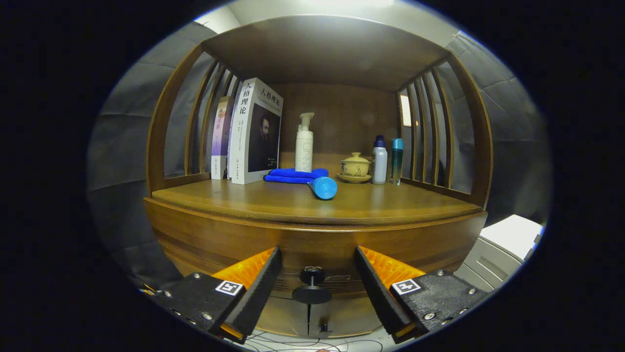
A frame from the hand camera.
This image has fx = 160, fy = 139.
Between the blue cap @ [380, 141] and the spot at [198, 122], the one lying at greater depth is the blue cap @ [380, 141].
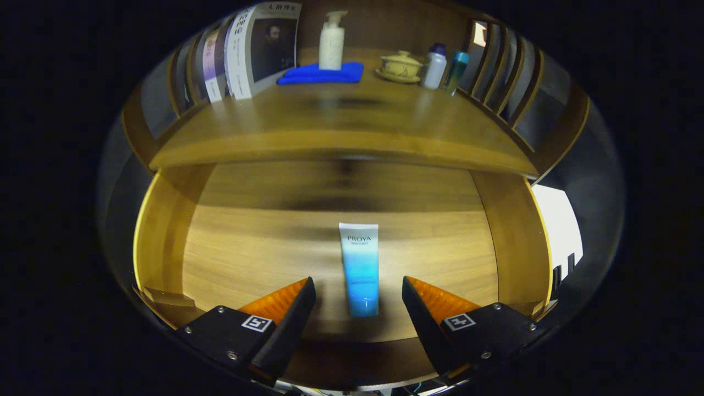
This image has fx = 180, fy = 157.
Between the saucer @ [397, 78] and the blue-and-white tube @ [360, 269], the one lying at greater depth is the saucer.
